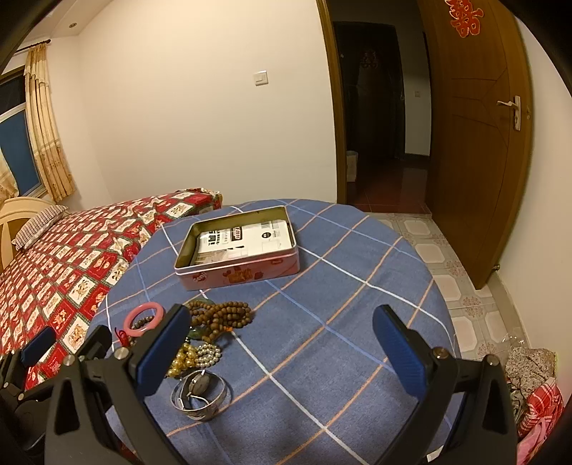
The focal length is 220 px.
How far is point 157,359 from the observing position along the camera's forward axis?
2.74 inches

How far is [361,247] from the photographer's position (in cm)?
35.5

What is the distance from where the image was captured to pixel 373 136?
2510 millimetres

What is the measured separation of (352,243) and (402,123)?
2.97 metres

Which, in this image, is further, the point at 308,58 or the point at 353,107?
the point at 353,107

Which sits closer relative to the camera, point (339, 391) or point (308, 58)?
point (339, 391)

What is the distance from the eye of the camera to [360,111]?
2.35 m

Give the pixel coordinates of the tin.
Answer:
(238, 276)

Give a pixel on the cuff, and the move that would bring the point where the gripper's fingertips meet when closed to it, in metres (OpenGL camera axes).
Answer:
(202, 395), offset (-0.087, -0.134, -0.063)

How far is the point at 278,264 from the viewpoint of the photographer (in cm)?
32.3

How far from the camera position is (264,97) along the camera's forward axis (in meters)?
1.19

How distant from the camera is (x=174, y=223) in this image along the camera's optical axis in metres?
0.52

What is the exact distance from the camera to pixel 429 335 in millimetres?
199

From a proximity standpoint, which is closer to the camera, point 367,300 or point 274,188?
point 367,300

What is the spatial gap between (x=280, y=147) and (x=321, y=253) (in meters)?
1.22

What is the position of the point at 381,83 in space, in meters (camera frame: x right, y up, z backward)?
(1.326, 2.076, -2.040)

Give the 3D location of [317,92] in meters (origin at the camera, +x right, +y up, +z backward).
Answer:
(0.238, 0.948, -1.117)

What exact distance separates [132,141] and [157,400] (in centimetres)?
205.4

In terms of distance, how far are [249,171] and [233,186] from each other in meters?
0.18
